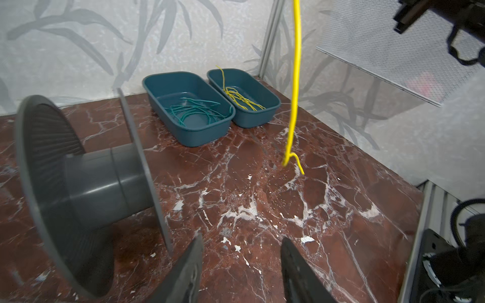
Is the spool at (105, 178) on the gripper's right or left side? left
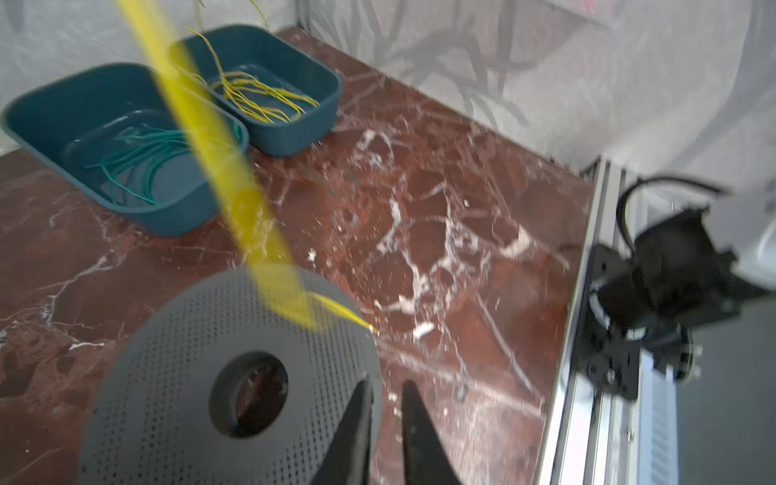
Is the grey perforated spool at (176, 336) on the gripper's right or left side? left
